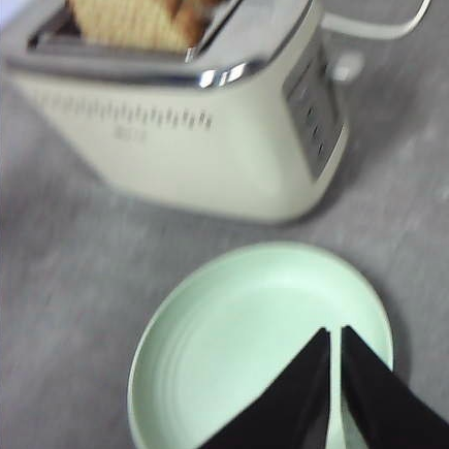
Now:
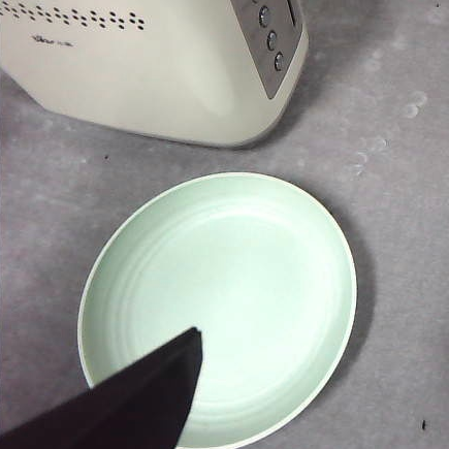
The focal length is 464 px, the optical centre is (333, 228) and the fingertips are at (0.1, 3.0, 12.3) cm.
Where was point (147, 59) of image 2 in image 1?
[210, 151]
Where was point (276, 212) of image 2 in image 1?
[316, 282]
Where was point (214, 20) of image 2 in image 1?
[269, 120]
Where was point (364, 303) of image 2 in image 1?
[400, 371]
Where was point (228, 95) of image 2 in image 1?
[277, 179]
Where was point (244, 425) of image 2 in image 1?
out of view
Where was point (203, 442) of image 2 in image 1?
out of view
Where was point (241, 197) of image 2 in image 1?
[284, 270]
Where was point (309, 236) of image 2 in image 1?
[347, 306]
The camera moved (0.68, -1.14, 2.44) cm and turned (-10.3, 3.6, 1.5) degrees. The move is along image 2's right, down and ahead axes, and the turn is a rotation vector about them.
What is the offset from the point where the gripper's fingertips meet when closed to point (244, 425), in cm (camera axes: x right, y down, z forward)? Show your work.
Match in image 1: out of view, so can't triangulate
Estimated depth ≈ 29.8 cm
Right of the camera = (x - centre x) · depth / focal length = (244 - 333) · 29.8 / 464 = -5.7 cm
Down from the camera = (y - centre y) · depth / focal length = (425 - 228) · 29.8 / 464 = 12.7 cm
Offset = (right, down, depth) - fingertips = (-5.7, 12.7, 29.8) - (0.1, 3.0, 12.3) = (-5.8, 9.7, 17.5) cm
Would closing now pinch that exact spot? no
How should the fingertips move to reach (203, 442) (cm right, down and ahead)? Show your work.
Match in image 1: out of view, so can't triangulate
Estimated depth ≈ 29.2 cm
Right of the camera ≈ -8.1 cm
Down from the camera ≈ 13.3 cm
Offset = (right, down, depth) - fingertips = (-8.1, 13.3, 29.2) - (0.1, 3.0, 12.3) = (-8.2, 10.3, 16.9) cm
Would closing now pinch that exact spot? no
